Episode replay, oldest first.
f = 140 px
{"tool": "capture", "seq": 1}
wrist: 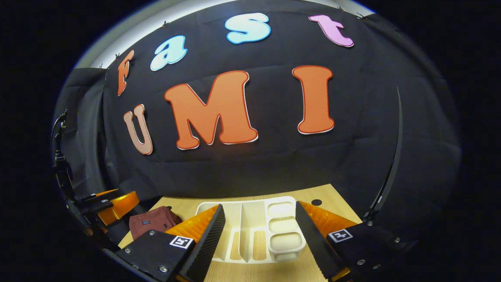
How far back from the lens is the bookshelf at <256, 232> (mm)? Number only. 442
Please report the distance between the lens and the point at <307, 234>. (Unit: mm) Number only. 92
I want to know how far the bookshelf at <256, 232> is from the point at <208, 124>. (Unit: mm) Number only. 520
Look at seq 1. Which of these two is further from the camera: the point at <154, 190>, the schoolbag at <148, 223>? point at <154, 190>
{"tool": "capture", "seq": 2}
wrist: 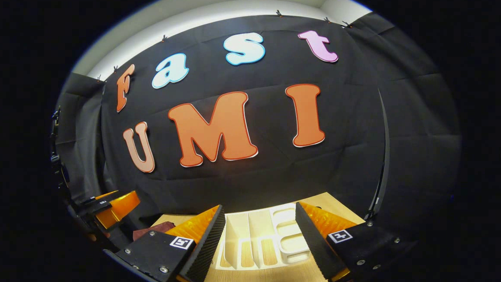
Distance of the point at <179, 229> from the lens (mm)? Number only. 83
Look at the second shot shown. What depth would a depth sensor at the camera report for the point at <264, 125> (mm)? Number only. 557
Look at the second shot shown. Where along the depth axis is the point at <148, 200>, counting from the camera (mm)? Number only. 619
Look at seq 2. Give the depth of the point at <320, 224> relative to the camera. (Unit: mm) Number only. 84
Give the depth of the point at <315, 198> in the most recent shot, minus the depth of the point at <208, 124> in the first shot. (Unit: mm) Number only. 176
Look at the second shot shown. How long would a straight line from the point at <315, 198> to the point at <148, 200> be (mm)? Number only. 1024
